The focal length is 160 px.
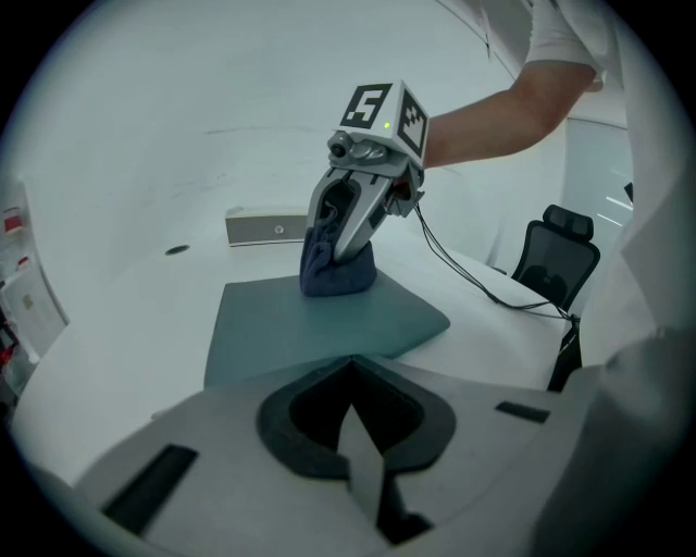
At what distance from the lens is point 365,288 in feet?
0.64

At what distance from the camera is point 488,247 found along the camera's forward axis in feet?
3.35

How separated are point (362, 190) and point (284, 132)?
44.2 centimetres

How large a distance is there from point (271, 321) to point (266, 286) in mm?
57

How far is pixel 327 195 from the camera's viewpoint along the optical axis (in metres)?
0.18

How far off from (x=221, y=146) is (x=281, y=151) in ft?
0.58

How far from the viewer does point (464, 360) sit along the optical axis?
123mm

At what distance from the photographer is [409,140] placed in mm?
119

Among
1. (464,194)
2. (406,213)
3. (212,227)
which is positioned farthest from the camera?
(464,194)

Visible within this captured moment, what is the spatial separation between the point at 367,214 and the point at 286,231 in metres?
0.27

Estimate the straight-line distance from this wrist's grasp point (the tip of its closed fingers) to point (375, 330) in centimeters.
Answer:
4.1

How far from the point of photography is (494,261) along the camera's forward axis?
3.796 feet

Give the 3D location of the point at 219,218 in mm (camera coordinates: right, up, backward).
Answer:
(-392, 177, -401)

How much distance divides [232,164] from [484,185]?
1214 millimetres

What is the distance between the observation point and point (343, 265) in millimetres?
174

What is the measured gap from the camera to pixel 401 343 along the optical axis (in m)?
0.14

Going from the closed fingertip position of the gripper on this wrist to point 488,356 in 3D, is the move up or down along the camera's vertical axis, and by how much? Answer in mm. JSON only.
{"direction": "down", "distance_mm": 26}

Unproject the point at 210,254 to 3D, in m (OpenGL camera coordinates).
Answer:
(-0.299, 0.049, -0.289)

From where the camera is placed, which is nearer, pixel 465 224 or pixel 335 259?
pixel 335 259

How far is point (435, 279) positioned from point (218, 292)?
34.0cm

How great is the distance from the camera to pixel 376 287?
0.690ft

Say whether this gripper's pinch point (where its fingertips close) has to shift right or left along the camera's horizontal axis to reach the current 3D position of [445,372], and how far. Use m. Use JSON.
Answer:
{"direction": "right", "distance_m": 0.072}

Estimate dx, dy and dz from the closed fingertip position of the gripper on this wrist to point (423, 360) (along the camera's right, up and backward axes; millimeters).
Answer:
(56, -19, -16)

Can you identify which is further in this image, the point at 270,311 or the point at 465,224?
the point at 465,224

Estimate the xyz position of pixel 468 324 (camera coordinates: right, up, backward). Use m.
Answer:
(0.142, -0.058, -0.168)

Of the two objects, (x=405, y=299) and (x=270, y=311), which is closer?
(x=270, y=311)

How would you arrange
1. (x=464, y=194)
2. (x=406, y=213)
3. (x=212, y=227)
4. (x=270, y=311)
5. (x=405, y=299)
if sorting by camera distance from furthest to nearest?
(x=464, y=194) → (x=212, y=227) → (x=406, y=213) → (x=405, y=299) → (x=270, y=311)
